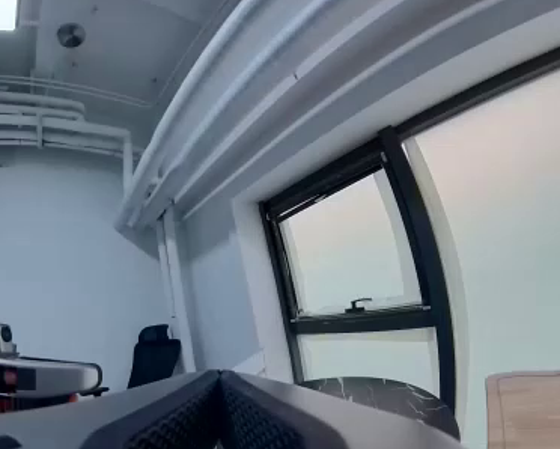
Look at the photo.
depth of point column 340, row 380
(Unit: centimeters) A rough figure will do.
87 cm
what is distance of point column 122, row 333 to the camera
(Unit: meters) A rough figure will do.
1.47 m
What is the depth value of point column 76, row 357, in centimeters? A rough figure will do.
111 cm
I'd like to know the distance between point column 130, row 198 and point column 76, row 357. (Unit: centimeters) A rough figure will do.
137 cm
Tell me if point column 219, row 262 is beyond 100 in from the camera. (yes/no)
no
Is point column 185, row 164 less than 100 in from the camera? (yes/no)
yes
